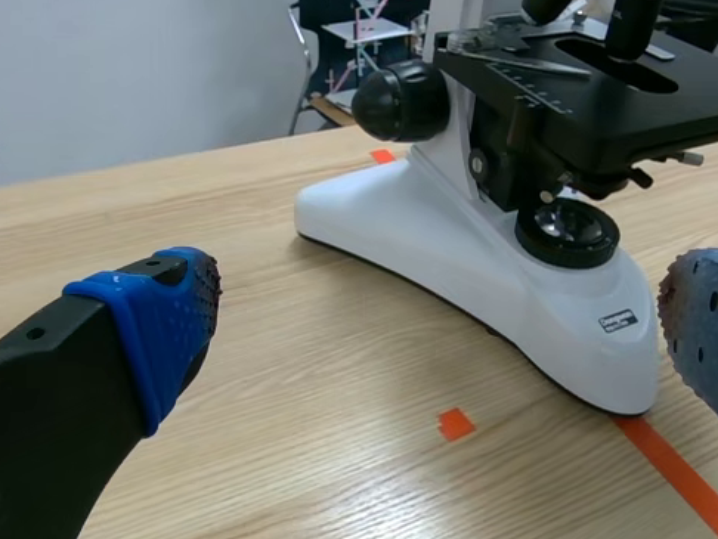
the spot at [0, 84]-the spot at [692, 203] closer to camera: The spot at [692, 203]
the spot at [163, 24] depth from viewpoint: 1313 millimetres
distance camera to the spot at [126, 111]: 1356 millimetres
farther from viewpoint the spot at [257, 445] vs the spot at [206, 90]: The spot at [206, 90]
